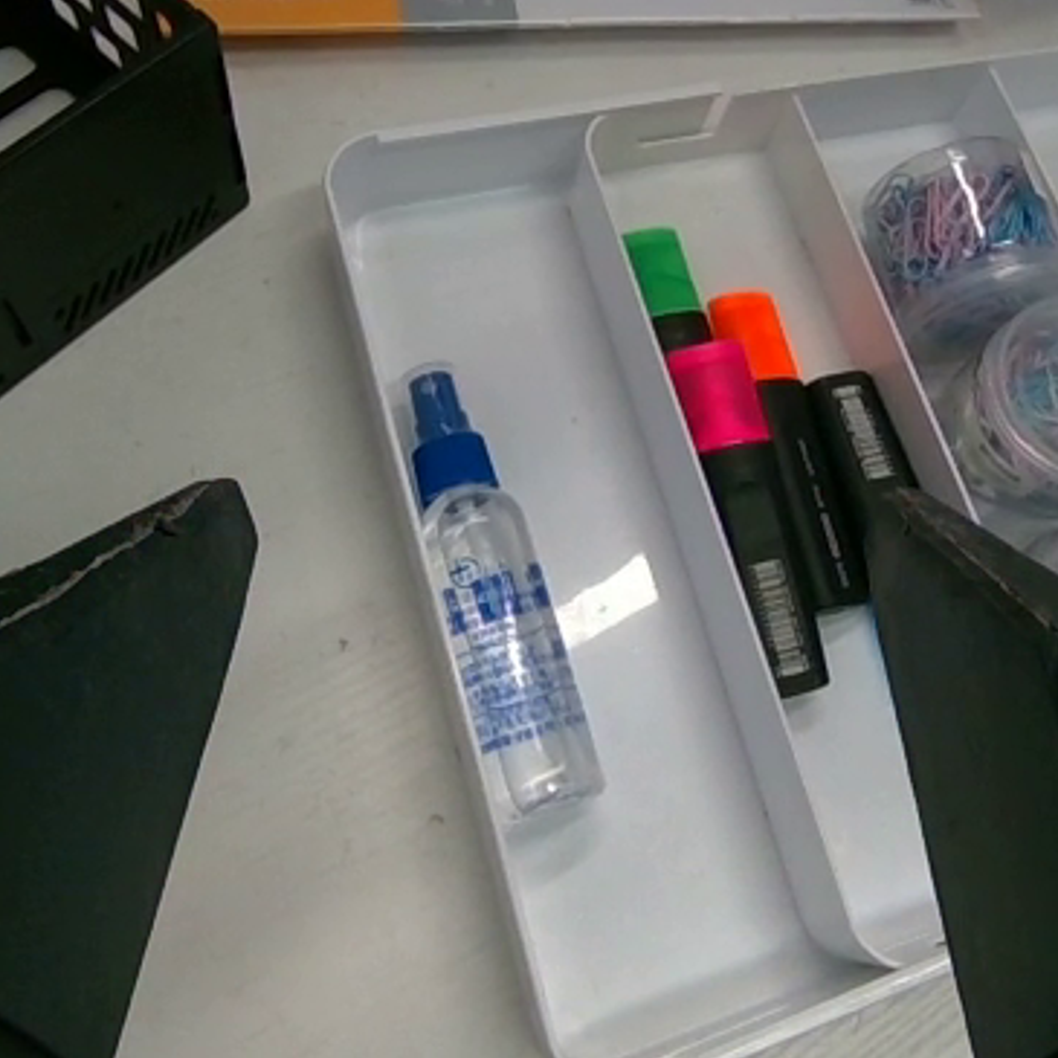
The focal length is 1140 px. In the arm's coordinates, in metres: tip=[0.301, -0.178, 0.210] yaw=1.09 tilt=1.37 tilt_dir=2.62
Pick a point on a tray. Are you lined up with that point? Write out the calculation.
Tray: pixel (737, 897)
Where the gripper would land if lowered straight down: (462, 735)
Offset right in the picture ~ 0.080 m
Offset up in the picture ~ -0.034 m
Picture right, in the arm's axes = (cos(yaw), sin(yaw)) = (cos(1.09), sin(1.09)) = (0.462, 0.887)
Picture up, in the arm's axes = (-sin(yaw), cos(yaw)) = (-0.887, 0.462)
Move = offset right * picture right + offset up * picture up = 0.080 * (0.462, 0.887) + (-0.034) * (-0.887, 0.462) = (0.067, 0.055) m
New position = tip + move = (0.301, -0.178) + (0.067, 0.055) = (0.368, -0.123) m
Distance to move = sqrt(0.067**2 + 0.055**2) = 0.087 m
Lined up (within 0.02 m)? 0.087 >= 0.02, so no
